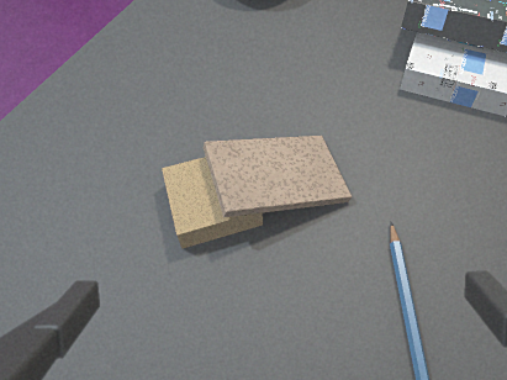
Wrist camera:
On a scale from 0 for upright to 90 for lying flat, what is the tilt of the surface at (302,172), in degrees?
73°
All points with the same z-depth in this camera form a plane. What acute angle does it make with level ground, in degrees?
33°
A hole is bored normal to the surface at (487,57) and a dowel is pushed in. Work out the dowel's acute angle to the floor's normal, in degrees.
0°
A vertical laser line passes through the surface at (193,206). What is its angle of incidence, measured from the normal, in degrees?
0°
